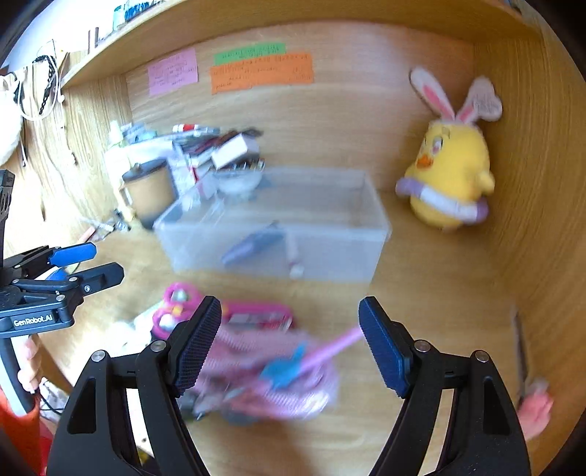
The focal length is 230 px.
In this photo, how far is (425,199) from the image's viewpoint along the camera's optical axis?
0.872 ft

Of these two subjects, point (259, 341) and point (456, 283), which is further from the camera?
point (456, 283)

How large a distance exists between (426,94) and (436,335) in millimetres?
377

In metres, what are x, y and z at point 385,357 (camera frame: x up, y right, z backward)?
(-0.045, 0.038, -0.075)

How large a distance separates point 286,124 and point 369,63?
8.15 inches

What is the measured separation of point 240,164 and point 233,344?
34.9cm

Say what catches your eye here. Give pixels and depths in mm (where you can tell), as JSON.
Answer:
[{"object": "clear plastic bin", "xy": [278, 227]}, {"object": "coiled pink cable", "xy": [308, 400]}, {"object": "lidded brown mug", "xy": [150, 190], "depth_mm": 320}, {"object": "yellow chick plush", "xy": [450, 176], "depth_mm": 245}]

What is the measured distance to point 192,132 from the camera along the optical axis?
0.348 metres

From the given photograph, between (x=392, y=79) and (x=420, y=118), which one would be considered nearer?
(x=392, y=79)

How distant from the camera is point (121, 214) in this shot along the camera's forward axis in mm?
419

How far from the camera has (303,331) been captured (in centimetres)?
20.7

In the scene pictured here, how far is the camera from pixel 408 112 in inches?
12.90

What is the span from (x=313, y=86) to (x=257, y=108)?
0.394ft

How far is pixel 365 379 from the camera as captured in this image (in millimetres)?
161

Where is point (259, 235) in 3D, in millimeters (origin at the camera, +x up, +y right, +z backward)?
(7, -29, -223)

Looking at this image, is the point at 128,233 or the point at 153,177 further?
the point at 128,233

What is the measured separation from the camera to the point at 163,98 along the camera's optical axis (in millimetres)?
394

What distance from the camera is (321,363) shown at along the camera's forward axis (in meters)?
0.140
